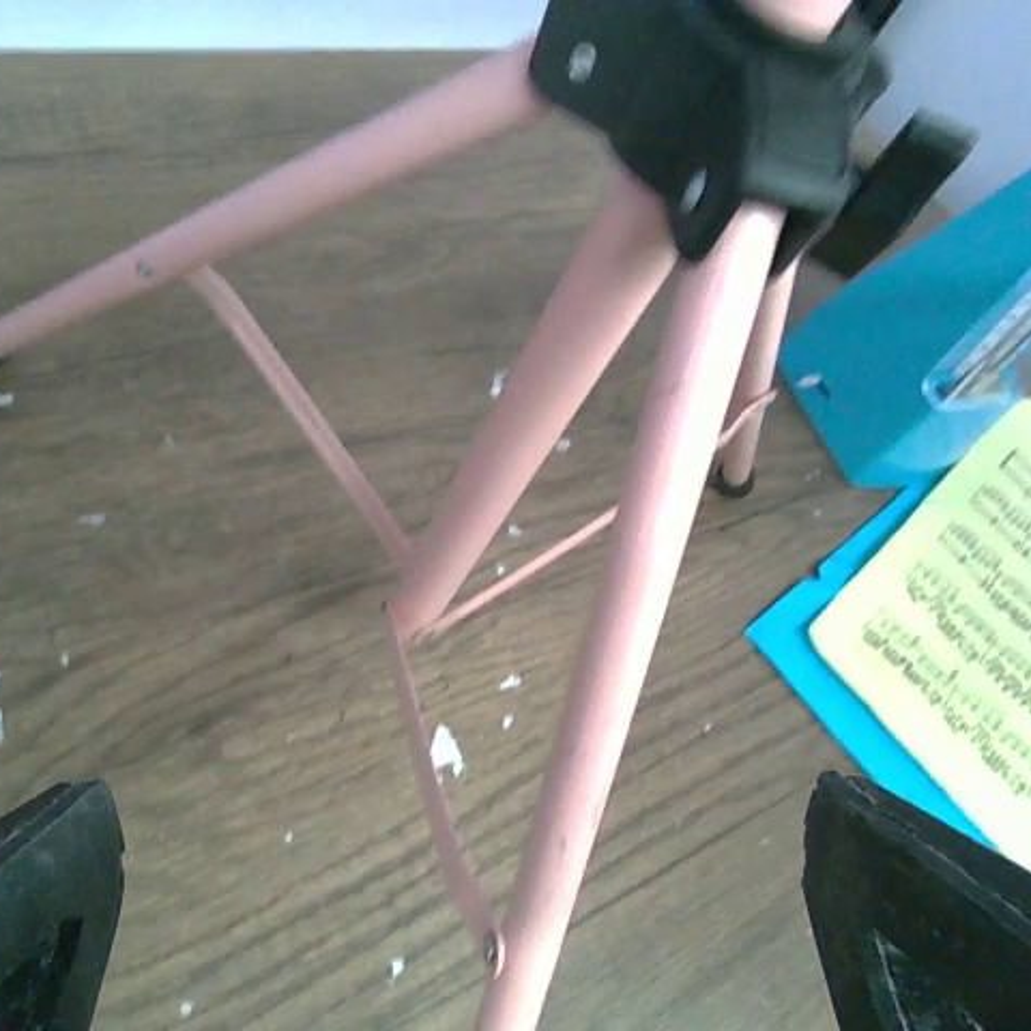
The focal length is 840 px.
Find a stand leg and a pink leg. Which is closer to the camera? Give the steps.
Stand leg: at (718, 291), depth: about 13.1 cm
Pink leg: at (488, 97), depth: about 15.3 cm
Compare the depths: 13.1 < 15.3
Answer: stand leg
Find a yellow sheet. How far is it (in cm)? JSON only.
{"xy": [980, 634], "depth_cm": 44.9}
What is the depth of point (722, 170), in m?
0.12
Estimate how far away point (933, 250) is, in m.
0.43
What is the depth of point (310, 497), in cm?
37.2
